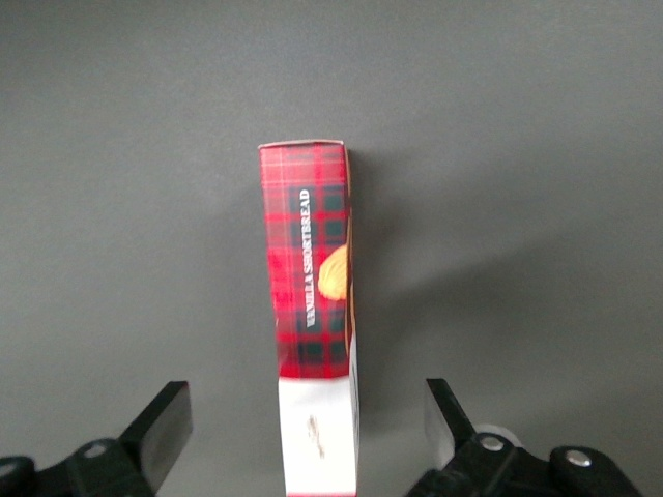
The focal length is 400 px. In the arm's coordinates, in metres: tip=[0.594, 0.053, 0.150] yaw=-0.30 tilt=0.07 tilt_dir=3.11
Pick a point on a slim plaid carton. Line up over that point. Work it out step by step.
Slim plaid carton: pixel (308, 260)
Where the gripper would land: (316, 337)
Gap right in the picture ~ -0.003 m
Gap up in the picture ~ 0.041 m
Picture right, in the arm's axes = (cos(yaw), sin(yaw)) = (cos(-0.30), sin(-0.30)) = (0.955, -0.296)
Picture up, in the arm's axes = (-sin(yaw), cos(yaw)) = (0.296, 0.955)
Move = gap right * picture right + gap up * picture up = -0.003 * (0.955, -0.296) + 0.041 * (0.296, 0.955) = (0.009, 0.040) m
Goal = tip + move = (0.594, 0.053) + (0.009, 0.040) = (0.603, 0.093) m
Length of the move = sqrt(0.009**2 + 0.040**2) = 0.041 m
Already lined up (within 0.02 m)? 0.041 >= 0.02, so no
